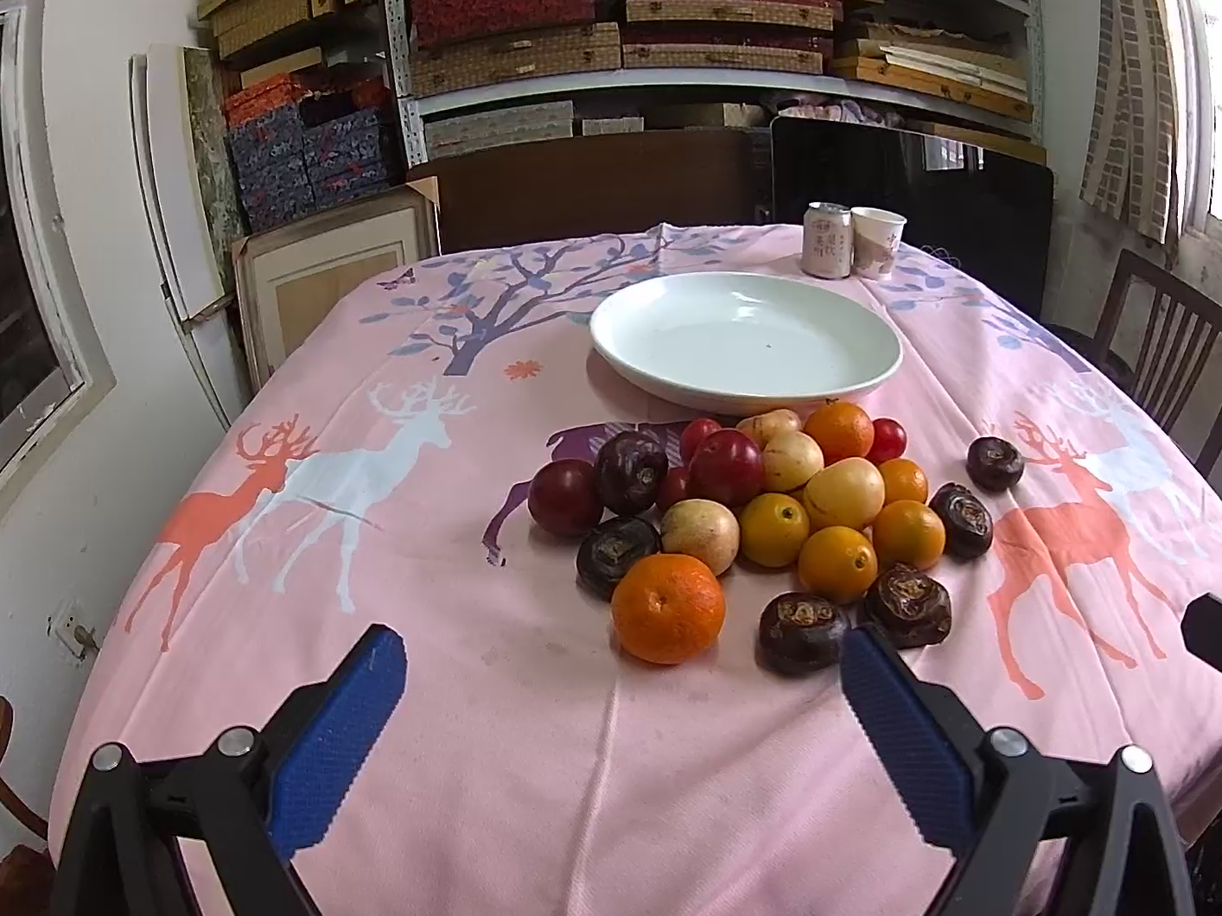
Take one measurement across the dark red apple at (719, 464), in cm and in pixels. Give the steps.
Actual size ≈ 3.7 cm
Edges: (693, 457), (763, 476)
Apparent size = √((763 - 693)² + (476 - 457)²) = 73 px
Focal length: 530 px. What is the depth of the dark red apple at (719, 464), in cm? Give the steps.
Distance from the camera = focal length · actual size / apparent size = 530 · 3.7 / 73 = 26.9 cm
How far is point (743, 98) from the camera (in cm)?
117.7
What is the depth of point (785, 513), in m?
0.246
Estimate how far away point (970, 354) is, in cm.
41.2
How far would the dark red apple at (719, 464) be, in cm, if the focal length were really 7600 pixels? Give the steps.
Distance from the camera = focal length · actual size / apparent size = 7600 · 3.7 / 73 = 385.2 cm
